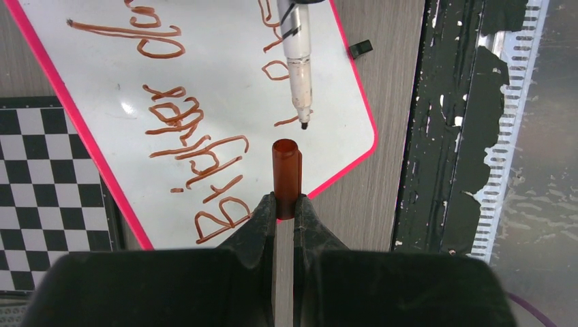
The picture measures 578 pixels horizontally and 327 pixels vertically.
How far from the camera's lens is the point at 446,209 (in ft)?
1.28

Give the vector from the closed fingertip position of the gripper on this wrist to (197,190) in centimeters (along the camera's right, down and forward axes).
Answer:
(-6.5, 0.1, 6.7)

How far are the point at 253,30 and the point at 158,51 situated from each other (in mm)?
89

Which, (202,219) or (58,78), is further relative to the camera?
(202,219)

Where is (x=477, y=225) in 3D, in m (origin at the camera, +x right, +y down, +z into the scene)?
(0.251, 0.080, 0.389)

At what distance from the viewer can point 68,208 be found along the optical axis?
427 millimetres

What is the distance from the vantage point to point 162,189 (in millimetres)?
202

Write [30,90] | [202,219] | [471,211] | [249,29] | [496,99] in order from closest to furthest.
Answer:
[202,219], [249,29], [496,99], [471,211], [30,90]

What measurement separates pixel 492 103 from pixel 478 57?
0.189ft

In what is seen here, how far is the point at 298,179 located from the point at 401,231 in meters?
0.33

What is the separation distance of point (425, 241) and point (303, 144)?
245 millimetres

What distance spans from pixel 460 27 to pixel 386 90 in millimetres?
108

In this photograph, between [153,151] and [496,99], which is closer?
[153,151]

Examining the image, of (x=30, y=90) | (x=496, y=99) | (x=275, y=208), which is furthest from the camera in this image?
(x=30, y=90)

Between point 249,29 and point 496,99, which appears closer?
point 249,29

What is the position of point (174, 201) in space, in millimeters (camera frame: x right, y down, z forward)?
(-80, 25, 206)

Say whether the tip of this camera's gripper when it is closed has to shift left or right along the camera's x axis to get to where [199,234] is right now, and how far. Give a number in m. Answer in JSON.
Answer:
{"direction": "left", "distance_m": 0.063}

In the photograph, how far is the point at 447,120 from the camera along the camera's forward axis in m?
0.37

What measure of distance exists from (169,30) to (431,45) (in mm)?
297

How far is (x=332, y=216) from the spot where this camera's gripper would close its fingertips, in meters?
0.27

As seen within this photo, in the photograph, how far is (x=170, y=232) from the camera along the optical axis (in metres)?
0.20

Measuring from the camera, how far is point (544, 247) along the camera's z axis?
0.39 metres

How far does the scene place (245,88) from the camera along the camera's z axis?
249 millimetres

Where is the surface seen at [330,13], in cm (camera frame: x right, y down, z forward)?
(4.6, -16.7, 32.3)

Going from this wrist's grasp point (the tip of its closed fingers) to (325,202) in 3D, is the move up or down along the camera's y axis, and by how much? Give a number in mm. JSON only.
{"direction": "down", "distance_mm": 34}

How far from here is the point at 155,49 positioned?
20.6 cm

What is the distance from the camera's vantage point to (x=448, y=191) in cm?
38.5
